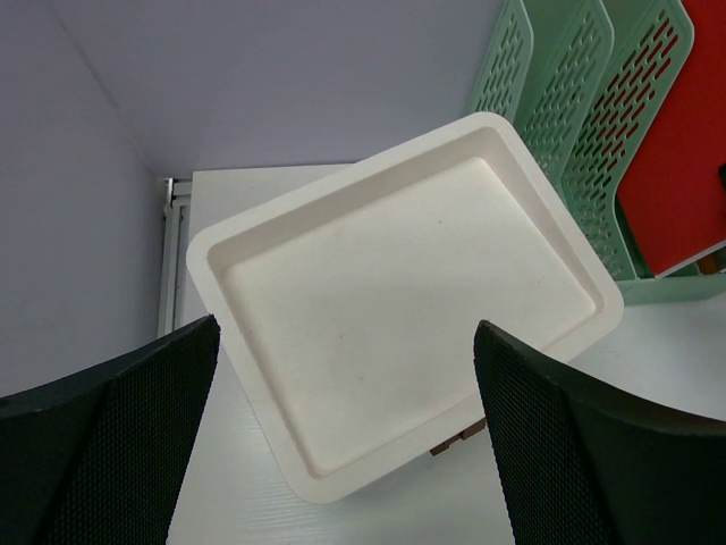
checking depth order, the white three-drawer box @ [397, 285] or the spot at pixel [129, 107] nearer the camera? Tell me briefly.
Should be the white three-drawer box @ [397, 285].
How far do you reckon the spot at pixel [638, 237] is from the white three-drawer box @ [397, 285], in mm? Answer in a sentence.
I'd say 364 mm.
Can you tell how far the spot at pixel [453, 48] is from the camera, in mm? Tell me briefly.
Estimated at 501 mm.
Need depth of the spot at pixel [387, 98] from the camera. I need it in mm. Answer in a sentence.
I'd estimate 560 mm.
